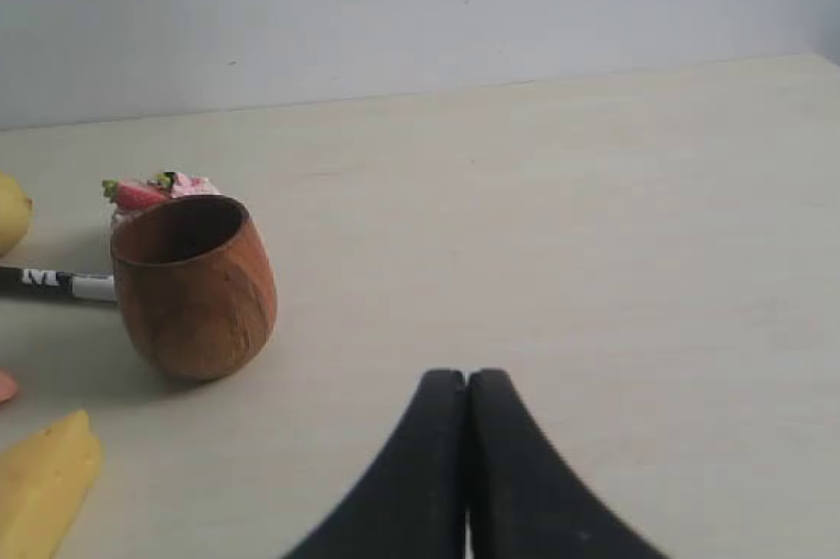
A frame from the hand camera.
How far left/right must the TCP travel to sit in line with the black marker seen at <91, 287>? Report lengths in centimetres. Answer: 21.3 cm left, roughly.
Going 10 cm along the direction the fingers point: short of the black marker seen at <91, 287> still? Answer yes or no. Answer: yes
